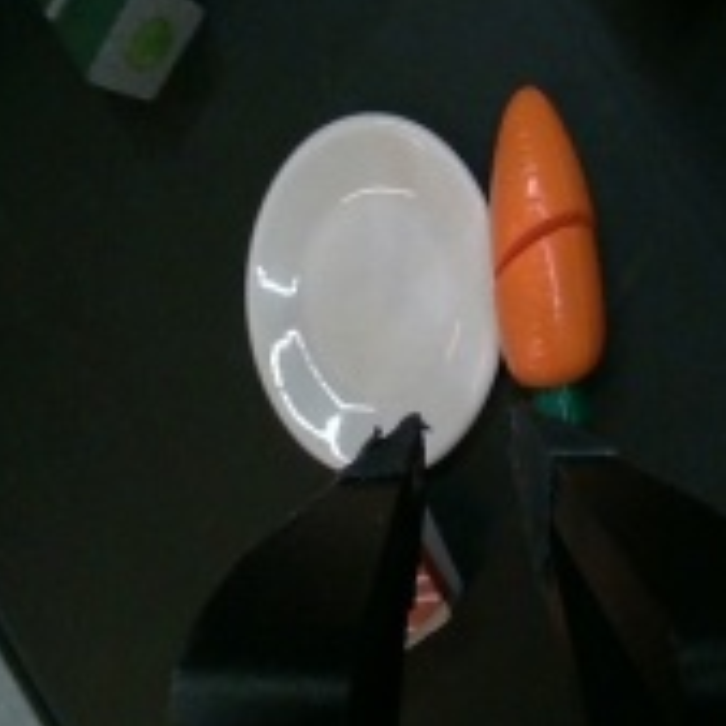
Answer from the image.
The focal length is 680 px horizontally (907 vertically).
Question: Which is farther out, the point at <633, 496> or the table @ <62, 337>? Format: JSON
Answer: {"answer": "table @ <62, 337>"}

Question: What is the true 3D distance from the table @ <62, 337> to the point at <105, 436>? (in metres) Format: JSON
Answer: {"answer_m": 0.036}

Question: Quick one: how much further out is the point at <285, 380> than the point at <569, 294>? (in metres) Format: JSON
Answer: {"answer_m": 0.049}

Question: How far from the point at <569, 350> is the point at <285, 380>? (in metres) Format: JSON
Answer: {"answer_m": 0.101}

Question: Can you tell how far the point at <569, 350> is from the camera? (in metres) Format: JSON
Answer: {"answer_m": 0.196}

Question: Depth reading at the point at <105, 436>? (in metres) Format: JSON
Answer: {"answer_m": 0.281}

